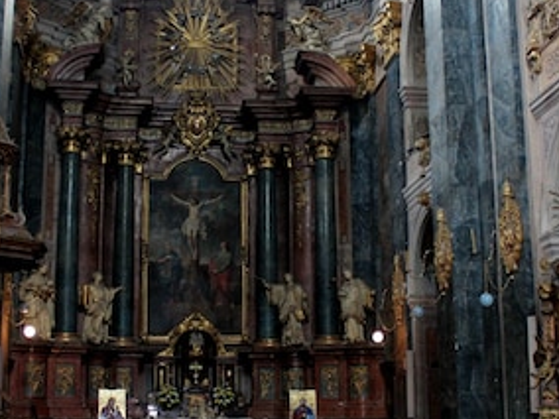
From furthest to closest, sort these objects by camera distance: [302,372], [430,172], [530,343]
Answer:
1. [302,372]
2. [430,172]
3. [530,343]

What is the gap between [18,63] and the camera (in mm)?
22457

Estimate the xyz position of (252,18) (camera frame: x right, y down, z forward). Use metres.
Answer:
(-0.68, -4.83, 26.57)

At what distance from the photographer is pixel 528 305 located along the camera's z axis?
50.2 ft

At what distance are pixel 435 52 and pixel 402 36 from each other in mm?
3729

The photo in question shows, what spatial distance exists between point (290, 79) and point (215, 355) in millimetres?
7167

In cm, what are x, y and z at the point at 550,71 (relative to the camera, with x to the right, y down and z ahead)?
(387, -198, 1522)

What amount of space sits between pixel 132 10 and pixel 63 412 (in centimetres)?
998

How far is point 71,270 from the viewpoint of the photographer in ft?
76.9

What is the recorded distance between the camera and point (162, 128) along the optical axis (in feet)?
84.4

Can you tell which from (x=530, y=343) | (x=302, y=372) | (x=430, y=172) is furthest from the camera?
(x=302, y=372)

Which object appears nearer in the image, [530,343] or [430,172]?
[530,343]

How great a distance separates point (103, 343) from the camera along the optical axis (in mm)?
23310

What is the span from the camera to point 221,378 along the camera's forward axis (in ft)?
78.6

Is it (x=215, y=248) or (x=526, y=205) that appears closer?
(x=526, y=205)

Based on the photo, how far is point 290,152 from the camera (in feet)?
83.4

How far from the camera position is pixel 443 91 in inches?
693

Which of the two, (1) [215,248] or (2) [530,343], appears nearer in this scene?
(2) [530,343]

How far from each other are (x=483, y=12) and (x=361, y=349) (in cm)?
866

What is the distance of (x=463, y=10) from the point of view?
17909 millimetres

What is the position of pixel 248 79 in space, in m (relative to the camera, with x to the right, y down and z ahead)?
(-0.77, -3.26, 26.34)

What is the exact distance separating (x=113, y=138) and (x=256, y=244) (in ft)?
14.1

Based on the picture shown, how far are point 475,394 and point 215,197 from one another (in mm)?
10872
